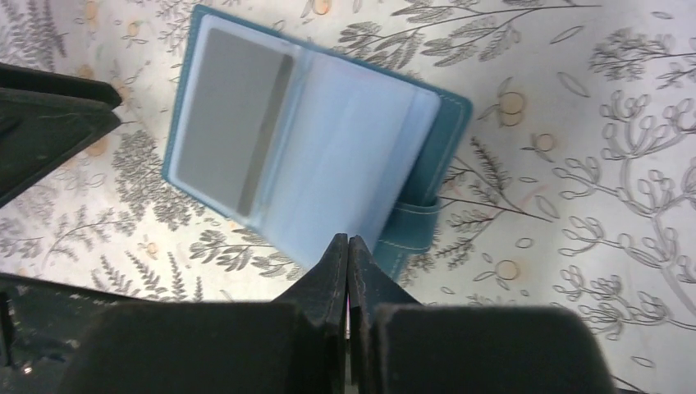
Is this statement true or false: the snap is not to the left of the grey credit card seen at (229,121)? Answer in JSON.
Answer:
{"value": "true"}
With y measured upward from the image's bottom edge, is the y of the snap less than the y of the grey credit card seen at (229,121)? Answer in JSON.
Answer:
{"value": "yes"}
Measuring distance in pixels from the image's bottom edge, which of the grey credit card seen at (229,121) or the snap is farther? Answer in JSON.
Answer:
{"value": "the grey credit card"}
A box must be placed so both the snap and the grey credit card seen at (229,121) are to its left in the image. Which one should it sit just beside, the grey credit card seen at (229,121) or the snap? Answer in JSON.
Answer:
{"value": "the snap"}
